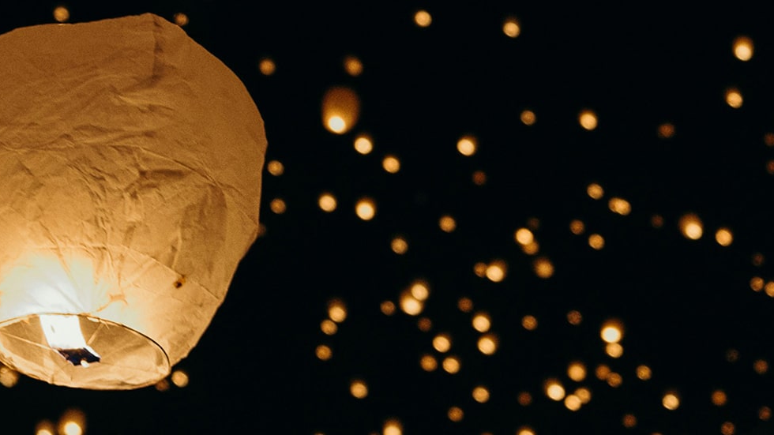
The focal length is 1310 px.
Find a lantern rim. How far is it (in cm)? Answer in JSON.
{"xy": [59, 367], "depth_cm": 284.8}
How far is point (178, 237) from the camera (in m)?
2.541
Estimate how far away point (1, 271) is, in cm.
248.5
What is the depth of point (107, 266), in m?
2.468
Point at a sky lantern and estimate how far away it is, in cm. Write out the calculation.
Location: (95, 196)
Edges: (86, 387), (103, 20)
Size in pixels = sqrt((103 - 86)^2 + (387 - 20)^2) = 367 px
Actual size ≈ 71.2 cm
Distance = focal length * actual size / size in pixels = 1310 * 71.2 / 367 = 254.1 cm
